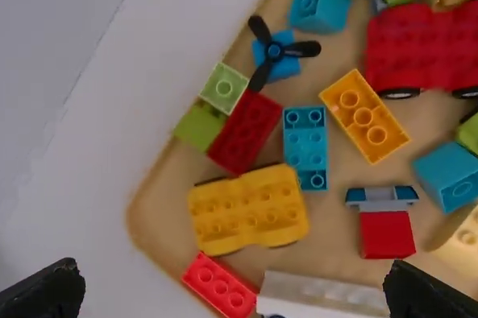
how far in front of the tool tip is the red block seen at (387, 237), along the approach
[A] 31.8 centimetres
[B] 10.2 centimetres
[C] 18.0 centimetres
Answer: [B] 10.2 centimetres
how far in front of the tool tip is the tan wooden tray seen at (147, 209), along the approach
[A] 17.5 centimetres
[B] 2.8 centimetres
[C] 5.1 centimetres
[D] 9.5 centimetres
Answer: [A] 17.5 centimetres
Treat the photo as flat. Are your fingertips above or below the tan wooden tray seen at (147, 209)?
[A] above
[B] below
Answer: [B] below
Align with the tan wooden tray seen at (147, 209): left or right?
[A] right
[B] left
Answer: [B] left
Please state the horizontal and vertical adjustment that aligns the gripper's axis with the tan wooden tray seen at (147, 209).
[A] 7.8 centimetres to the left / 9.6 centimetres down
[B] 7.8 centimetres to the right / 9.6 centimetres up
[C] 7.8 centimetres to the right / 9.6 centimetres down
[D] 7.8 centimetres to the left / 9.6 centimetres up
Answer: [A] 7.8 centimetres to the left / 9.6 centimetres down
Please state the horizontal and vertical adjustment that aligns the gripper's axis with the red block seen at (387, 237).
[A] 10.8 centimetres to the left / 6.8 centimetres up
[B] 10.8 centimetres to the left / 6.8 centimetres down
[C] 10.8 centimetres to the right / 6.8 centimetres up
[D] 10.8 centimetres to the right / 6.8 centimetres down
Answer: [D] 10.8 centimetres to the right / 6.8 centimetres down
